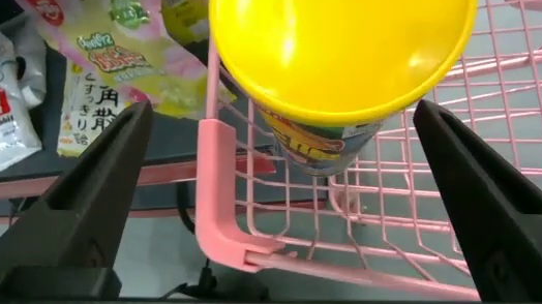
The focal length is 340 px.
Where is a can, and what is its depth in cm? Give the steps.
Position in the image: (340, 30)
Endpoints: (220, 55), (459, 55)
Apparent span = 459 - 220 = 239 px
Real span: about 5.8 cm
Depth = focal length * real span / apparent span = 340 * 5.8 / 239 = 8.3 cm
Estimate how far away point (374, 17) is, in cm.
8.2
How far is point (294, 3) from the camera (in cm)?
8.6
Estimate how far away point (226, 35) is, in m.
0.087
